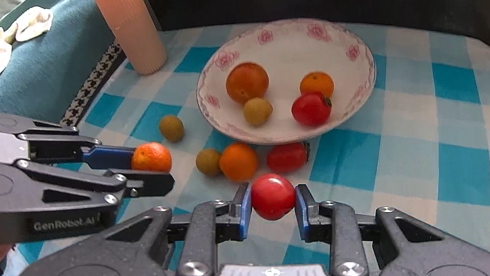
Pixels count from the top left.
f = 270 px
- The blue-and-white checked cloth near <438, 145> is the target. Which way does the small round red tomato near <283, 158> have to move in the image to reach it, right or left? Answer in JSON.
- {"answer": "right"}
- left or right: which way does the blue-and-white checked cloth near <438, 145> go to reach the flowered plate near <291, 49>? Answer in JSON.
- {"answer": "left"}
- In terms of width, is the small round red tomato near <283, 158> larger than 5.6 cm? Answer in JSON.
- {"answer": false}
